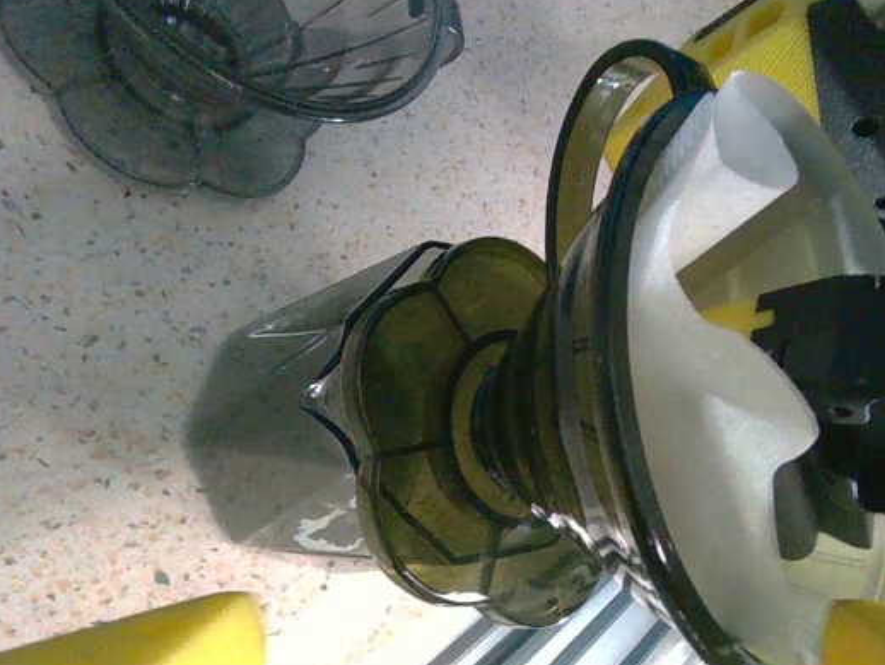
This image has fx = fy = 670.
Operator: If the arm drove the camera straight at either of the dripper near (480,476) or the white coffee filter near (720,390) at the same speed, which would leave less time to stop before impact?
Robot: The white coffee filter
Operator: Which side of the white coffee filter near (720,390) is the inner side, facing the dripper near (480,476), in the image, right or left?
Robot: Left
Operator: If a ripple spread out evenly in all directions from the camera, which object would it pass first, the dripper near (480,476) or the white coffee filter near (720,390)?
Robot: The white coffee filter
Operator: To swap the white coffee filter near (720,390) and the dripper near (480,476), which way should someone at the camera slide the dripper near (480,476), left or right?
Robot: Right
